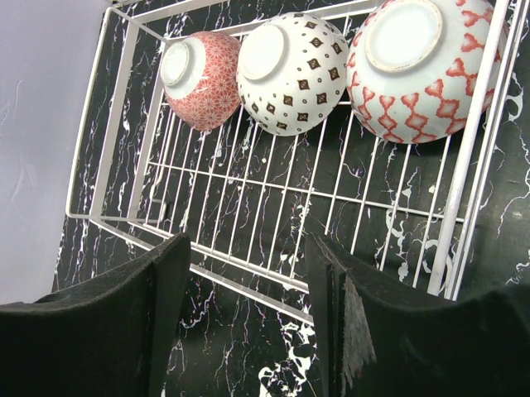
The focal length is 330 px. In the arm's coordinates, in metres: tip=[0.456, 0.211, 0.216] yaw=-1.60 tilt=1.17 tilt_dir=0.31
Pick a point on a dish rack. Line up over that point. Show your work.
Dish rack: pixel (161, 217)
Going straight down, the gripper lands at: (381, 246)
Error right in the picture ≈ -0.326 m
Error up in the picture ≈ 0.052 m
Picture right, in the arm's axes = (cos(yaw), sin(yaw)) = (cos(-1.60), sin(-1.60)) = (-0.029, -1.000)
Picture up, in the arm's axes = (-sin(yaw), cos(yaw)) = (1.000, -0.029)
Move = error right * picture right + error up * picture up = -0.326 * (-0.029, -1.000) + 0.052 * (1.000, -0.029) = (0.061, 0.324) m
New position = tip + move = (0.456, 0.211) + (0.061, 0.324) = (0.517, 0.535) m
Distance to move = sqrt(0.061^2 + 0.324^2) = 0.330 m
Lined up before moving (within 0.02 m)? 0.330 >= 0.02, so no
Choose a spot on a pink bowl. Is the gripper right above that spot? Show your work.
Pink bowl: pixel (199, 64)
Going straight down, the gripper lands at: (381, 246)
Error right in the picture ≈ -0.143 m
Error up in the picture ≈ 0.189 m
Picture right, in the arm's axes = (cos(yaw), sin(yaw)) = (cos(-1.60), sin(-1.60)) = (-0.029, -1.000)
Picture up, in the arm's axes = (-sin(yaw), cos(yaw)) = (1.000, -0.029)
Move = error right * picture right + error up * picture up = -0.143 * (-0.029, -1.000) + 0.189 * (1.000, -0.029) = (0.193, 0.138) m
New position = tip + move = (0.456, 0.211) + (0.193, 0.138) = (0.649, 0.349) m
Distance to move = sqrt(0.193^2 + 0.138^2) = 0.237 m
Lined up (within 0.02 m)? 0.237 >= 0.02, so no
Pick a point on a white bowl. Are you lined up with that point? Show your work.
White bowl: pixel (291, 65)
Going straight down, the gripper lands at: (381, 246)
Error right in the picture ≈ -0.033 m
Error up in the picture ≈ 0.147 m
Picture right, in the arm's axes = (cos(yaw), sin(yaw)) = (cos(-1.60), sin(-1.60)) = (-0.029, -1.000)
Picture up, in the arm's axes = (-sin(yaw), cos(yaw)) = (1.000, -0.029)
Move = error right * picture right + error up * picture up = -0.033 * (-0.029, -1.000) + 0.147 * (1.000, -0.029) = (0.148, 0.029) m
New position = tip + move = (0.456, 0.211) + (0.148, 0.029) = (0.604, 0.240) m
Distance to move = sqrt(0.148^2 + 0.029^2) = 0.151 m
Lined up (within 0.02 m)? 0.151 >= 0.02, so no
